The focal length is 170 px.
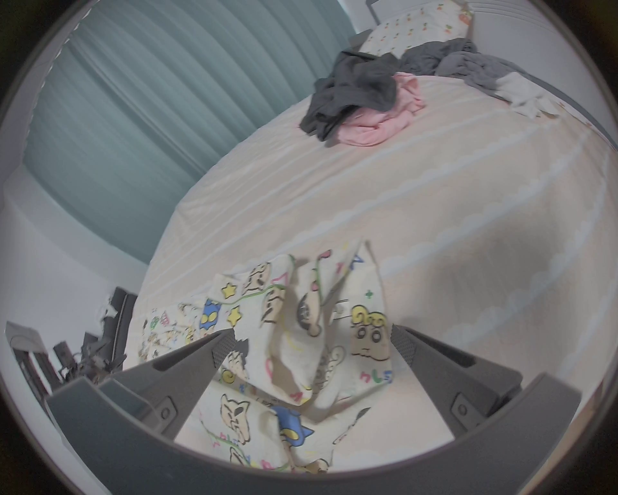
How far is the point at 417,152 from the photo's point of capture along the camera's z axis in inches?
7.17

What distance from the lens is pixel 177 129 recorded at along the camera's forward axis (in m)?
0.91

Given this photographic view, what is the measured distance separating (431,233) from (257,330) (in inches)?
7.02

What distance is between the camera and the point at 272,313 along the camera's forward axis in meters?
0.13

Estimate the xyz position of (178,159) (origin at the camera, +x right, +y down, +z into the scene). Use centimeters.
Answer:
(-109.4, -74.8, 107.8)

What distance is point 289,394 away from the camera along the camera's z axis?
0.10 metres

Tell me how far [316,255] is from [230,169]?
68.3 centimetres

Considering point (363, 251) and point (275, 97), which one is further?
point (275, 97)

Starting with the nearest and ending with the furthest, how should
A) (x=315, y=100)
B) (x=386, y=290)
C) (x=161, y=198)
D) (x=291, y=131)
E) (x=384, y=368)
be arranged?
(x=384, y=368) → (x=386, y=290) → (x=315, y=100) → (x=291, y=131) → (x=161, y=198)

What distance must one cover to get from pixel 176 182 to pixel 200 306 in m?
1.57

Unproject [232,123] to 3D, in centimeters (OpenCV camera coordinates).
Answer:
(-59.3, -96.1, 103.9)

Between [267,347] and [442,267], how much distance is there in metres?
0.15

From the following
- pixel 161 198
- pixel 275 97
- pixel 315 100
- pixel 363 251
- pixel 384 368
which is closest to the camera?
pixel 384 368

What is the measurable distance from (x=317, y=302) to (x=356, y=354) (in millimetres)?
53

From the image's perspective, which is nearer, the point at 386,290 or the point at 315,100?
the point at 386,290

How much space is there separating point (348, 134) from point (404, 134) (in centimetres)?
9.6

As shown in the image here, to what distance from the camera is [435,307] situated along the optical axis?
0.10 meters

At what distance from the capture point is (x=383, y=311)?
124 mm

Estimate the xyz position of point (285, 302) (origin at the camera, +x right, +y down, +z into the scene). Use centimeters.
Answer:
(-2.1, 4.8, 14.4)

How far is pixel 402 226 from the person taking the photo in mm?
150

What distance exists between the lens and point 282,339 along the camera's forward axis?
0.394 feet

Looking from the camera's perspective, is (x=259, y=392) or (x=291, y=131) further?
(x=291, y=131)

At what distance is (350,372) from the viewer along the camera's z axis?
11.2 centimetres
